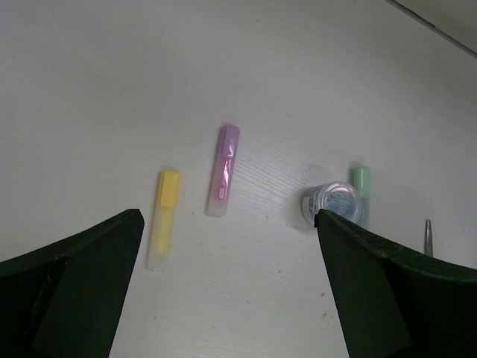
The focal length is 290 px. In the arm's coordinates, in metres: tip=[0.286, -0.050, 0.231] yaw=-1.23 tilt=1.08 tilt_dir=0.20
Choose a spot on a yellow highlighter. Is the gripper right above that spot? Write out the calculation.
Yellow highlighter: pixel (169, 182)
Going straight down, the gripper lands at: (189, 225)
Error right in the image ≈ -0.026 m
Error up in the image ≈ 0.050 m
Image right, in the arm's axes = (cos(yaw), sin(yaw)) = (cos(-1.23), sin(-1.23)) = (0.334, -0.942)
Image up, in the arm's axes = (-sin(yaw), cos(yaw)) = (0.942, 0.334)
Move = error right × image right + error up × image up = -0.026 × (0.334, -0.942) + 0.050 × (0.942, 0.334) = (0.038, 0.041) m
Target = tip + move = (0.286, -0.050) + (0.038, 0.041) = (0.324, -0.009) m
Length of the move = √(0.038² + 0.041²) = 0.056 m
Lined up (within 0.02 m)? 0.056 ≥ 0.02, so no
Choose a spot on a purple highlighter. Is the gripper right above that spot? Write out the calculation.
Purple highlighter: pixel (227, 143)
Going straight down, the gripper lands at: (189, 225)
Error right in the image ≈ 0.044 m
Error up in the image ≈ 0.103 m
Image right, in the arm's axes = (cos(yaw), sin(yaw)) = (cos(-1.23), sin(-1.23)) = (0.334, -0.942)
Image up, in the arm's axes = (-sin(yaw), cos(yaw)) = (0.942, 0.334)
Move = error right × image right + error up × image up = 0.044 × (0.334, -0.942) + 0.103 × (0.942, 0.334) = (0.112, -0.007) m
Target = tip + move = (0.286, -0.050) + (0.112, -0.007) = (0.398, -0.057) m
Length of the move = √(0.112² + (-0.007)²) = 0.112 m
Lined up (within 0.02 m)? 0.112 ≥ 0.02, so no
